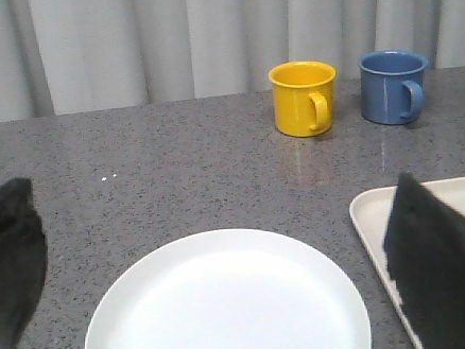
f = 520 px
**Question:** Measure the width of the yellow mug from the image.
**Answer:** 6.7 centimetres.

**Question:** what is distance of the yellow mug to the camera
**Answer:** 58.5 centimetres.

